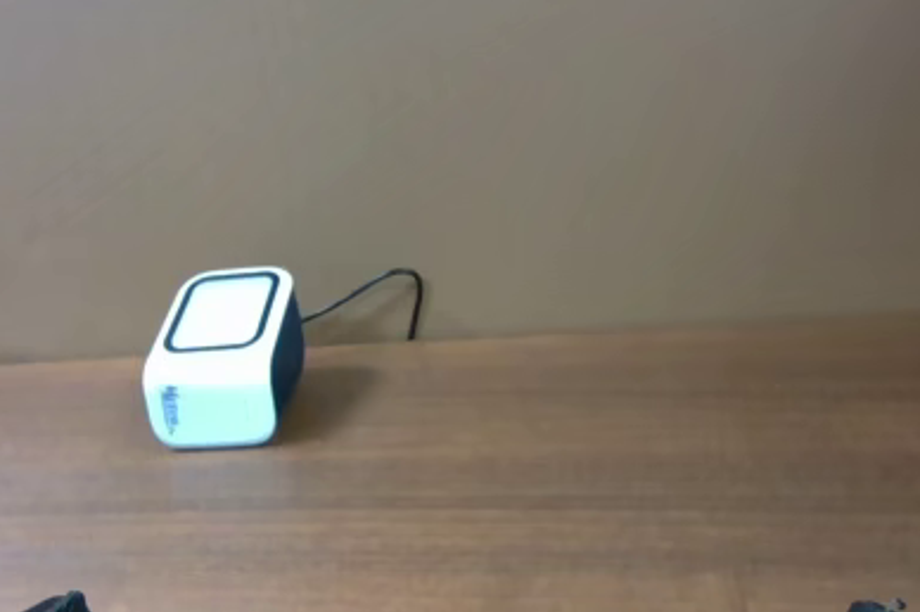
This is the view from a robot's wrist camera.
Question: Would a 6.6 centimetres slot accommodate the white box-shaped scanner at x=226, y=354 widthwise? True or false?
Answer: false

